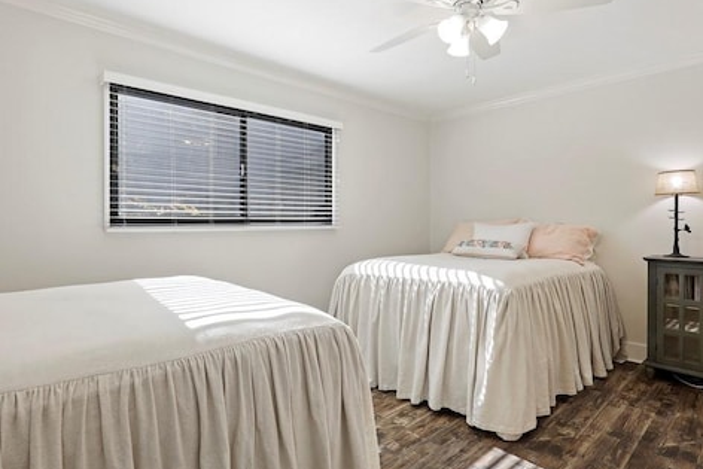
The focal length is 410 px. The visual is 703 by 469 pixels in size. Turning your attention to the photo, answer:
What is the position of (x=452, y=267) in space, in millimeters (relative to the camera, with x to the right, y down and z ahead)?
(674, 217, 2792)

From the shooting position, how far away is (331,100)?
3.62 meters

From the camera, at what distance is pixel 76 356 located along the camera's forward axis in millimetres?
1012

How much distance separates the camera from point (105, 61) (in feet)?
7.85

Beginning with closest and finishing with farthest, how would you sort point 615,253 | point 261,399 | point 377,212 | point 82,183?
point 261,399
point 82,183
point 615,253
point 377,212

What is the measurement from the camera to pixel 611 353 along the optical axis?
3243mm

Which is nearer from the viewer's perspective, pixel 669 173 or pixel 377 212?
pixel 669 173

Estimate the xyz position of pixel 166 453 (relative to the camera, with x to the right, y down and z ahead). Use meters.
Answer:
(-0.47, 0.56, 1.06)

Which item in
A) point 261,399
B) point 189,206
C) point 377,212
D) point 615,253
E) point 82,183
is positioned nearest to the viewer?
point 261,399

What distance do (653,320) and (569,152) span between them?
1.50 meters

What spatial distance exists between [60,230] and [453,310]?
2.29m

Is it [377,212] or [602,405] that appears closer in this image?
[602,405]

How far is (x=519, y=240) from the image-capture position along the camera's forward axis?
3.35 meters

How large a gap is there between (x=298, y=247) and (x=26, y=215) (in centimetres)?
179

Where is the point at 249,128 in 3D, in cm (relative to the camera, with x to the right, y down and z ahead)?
(-78, -81, 310)

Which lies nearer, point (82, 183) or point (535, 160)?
point (82, 183)

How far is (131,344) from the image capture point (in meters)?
1.10

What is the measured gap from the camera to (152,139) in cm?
260

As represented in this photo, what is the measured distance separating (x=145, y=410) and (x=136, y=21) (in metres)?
2.31

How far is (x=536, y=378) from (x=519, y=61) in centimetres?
220

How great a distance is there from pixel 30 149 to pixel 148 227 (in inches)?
28.3

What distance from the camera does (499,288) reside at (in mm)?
2315

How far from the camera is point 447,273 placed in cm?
263
